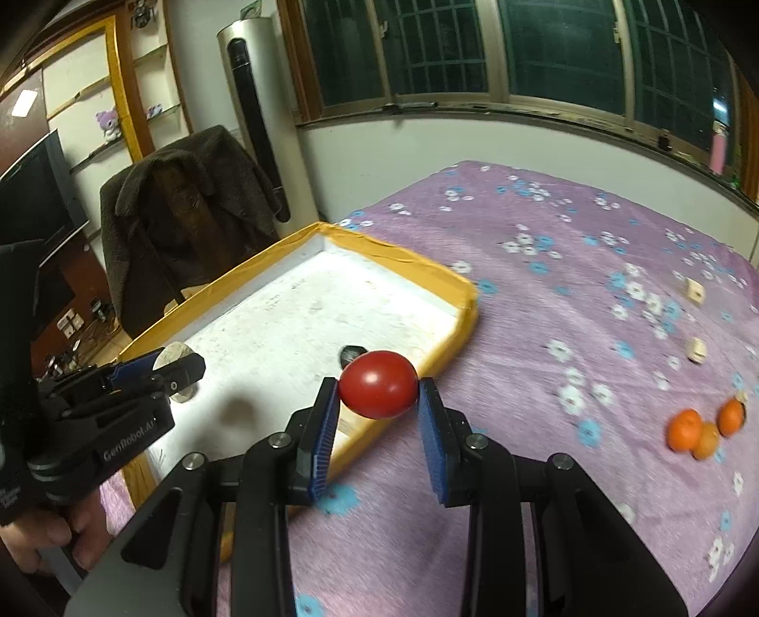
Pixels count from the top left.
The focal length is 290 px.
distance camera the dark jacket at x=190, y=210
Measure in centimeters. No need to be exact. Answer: 73 centimeters
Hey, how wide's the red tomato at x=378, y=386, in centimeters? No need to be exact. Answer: 3 centimeters
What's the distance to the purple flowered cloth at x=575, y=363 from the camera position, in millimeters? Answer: 194 millimeters
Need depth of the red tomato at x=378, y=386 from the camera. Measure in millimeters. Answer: 100 millimeters
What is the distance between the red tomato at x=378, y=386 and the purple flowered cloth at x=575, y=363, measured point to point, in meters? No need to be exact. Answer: 0.19 meters
